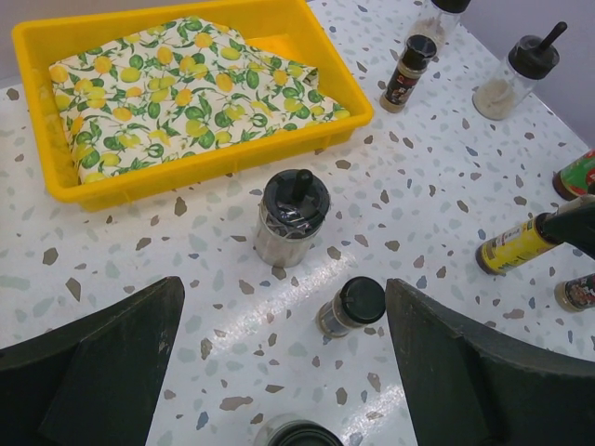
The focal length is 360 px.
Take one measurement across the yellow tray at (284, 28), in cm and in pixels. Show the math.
Physical size ~ 36.8 cm
Edge pixels: (32, 122), (336, 53)
Apparent size = sqrt((336 - 32)**2 + (122 - 53)**2) = 312 px
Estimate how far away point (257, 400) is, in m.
0.354
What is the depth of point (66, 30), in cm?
43.2
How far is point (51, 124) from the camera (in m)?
0.391
